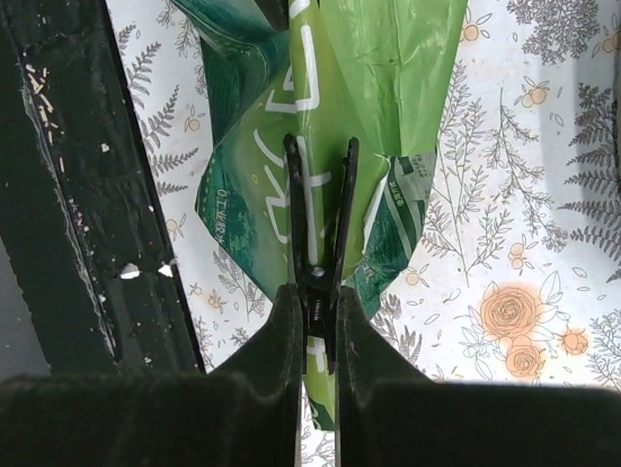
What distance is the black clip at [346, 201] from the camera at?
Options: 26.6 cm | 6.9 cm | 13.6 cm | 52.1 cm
13.6 cm
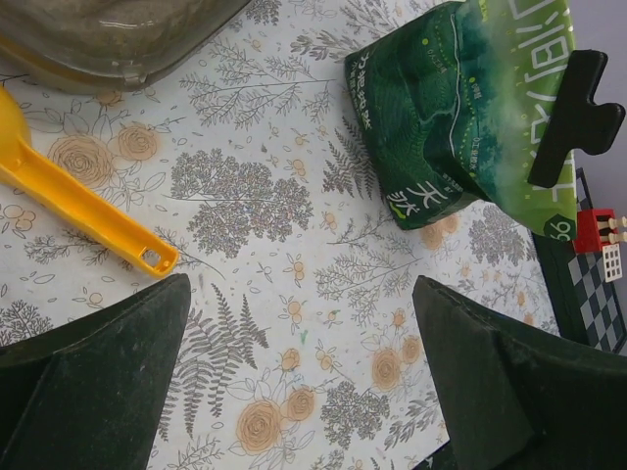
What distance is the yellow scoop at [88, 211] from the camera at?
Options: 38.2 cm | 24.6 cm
24.6 cm
